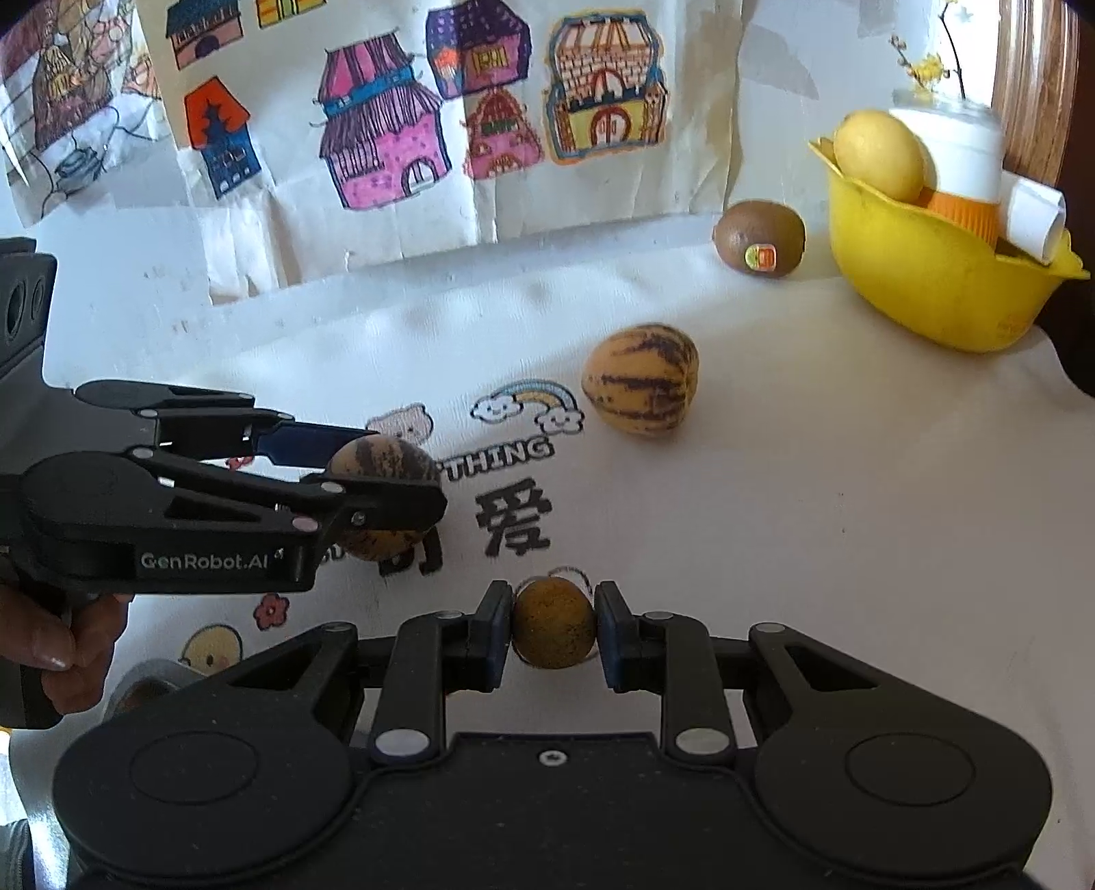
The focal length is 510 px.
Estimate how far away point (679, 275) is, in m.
0.329
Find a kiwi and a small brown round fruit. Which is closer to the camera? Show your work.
Kiwi: pixel (758, 236), depth ≈ 29.5 cm
Small brown round fruit: pixel (553, 613), depth ≈ 12.4 cm
Depths: 12.4 < 29.5
Closer: small brown round fruit
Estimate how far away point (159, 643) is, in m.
0.184
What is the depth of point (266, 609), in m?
0.197
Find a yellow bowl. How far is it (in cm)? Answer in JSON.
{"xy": [918, 267], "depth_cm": 22.4}
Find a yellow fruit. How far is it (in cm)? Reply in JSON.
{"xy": [880, 153], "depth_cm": 19.4}
